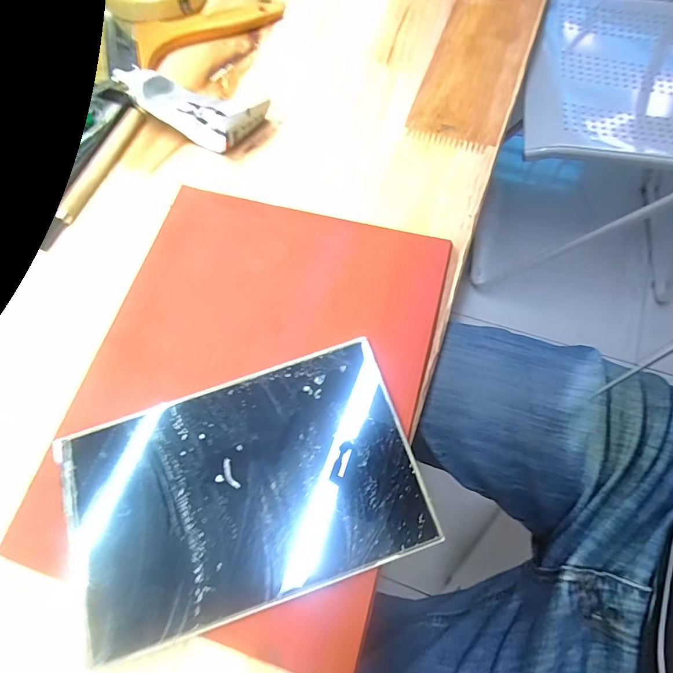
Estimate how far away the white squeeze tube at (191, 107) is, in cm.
31.9
